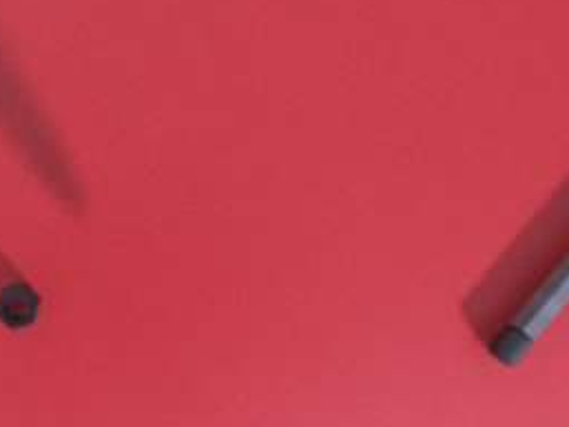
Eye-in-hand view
Operator: At what distance from the camera does the nut at (7, 315) appear? In centimetres, please.
Robot: Roughly 16.8 cm.
Operator: For the log: distance between the nut at (7, 315) and the spot at pixel (401, 224)? In centimetres, please.
Robot: 9.9 cm
Operator: the depth at the spot at pixel (432, 7)? In centimetres, please.
Robot: Somewhere near 18.9 cm.
Operator: Distance of the spot at pixel (262, 49) from camera < 11 cm? True or false?
Robot: false
Operator: How far into the scene is the spot at pixel (182, 85), counting from the camera? In centimetres, please.
Robot: That's 17.7 cm.
Operator: Along the viewing direction, how far away is the spot at pixel (275, 36)? In centimetres, please.
Robot: It's 18.1 cm away.
